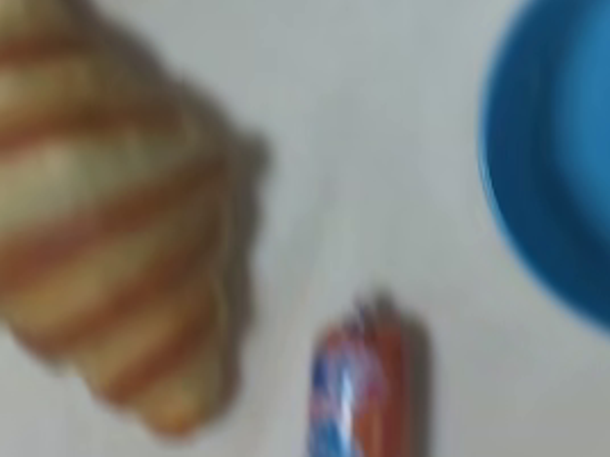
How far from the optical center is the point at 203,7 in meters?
0.39

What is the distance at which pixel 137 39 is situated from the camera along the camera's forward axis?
0.40 m

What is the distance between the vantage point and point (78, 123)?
362 millimetres

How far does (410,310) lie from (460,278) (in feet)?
0.06

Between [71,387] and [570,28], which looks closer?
[570,28]

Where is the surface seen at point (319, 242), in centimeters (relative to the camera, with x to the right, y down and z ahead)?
(0.4, 0.4, 39.6)

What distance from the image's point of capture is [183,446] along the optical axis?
1.332ft

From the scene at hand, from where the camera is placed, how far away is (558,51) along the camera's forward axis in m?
0.37

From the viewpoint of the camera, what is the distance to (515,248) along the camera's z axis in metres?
0.36

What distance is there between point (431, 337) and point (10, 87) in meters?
0.14

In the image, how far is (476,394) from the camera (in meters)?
0.40

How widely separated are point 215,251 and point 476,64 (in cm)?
9.0

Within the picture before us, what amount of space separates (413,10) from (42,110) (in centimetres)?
10.7

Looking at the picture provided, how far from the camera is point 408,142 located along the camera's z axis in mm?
391

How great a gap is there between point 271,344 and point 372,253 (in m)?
0.04

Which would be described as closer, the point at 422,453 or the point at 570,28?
the point at 570,28

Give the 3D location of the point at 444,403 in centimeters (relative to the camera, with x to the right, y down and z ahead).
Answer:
(4.0, 5.0, 39.7)

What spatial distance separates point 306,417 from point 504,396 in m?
0.06

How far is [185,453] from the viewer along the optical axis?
40.6 cm

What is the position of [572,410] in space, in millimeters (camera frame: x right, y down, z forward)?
(76, 52, 393)
